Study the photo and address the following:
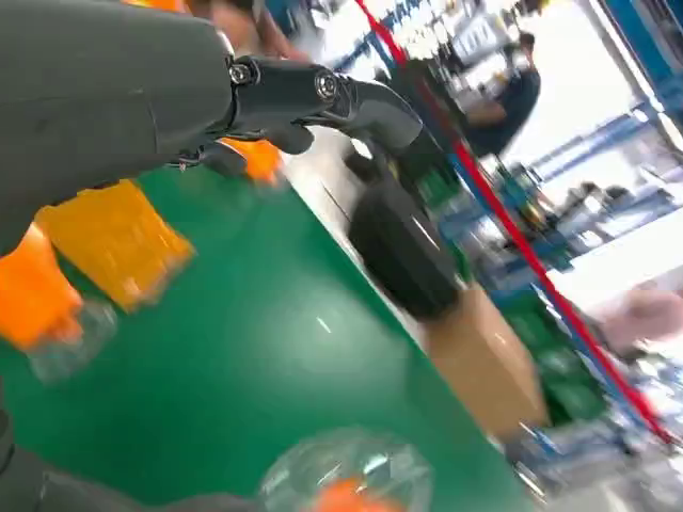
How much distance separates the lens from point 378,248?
85.2cm

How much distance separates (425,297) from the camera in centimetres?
88.0

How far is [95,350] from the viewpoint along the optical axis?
323 millimetres

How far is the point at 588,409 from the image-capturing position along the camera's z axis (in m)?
2.562

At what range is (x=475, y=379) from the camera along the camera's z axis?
0.844 metres

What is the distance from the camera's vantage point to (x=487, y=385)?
0.844 meters

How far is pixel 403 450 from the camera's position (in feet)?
2.070

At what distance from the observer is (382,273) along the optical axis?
0.868m

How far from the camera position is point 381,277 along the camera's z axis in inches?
34.33
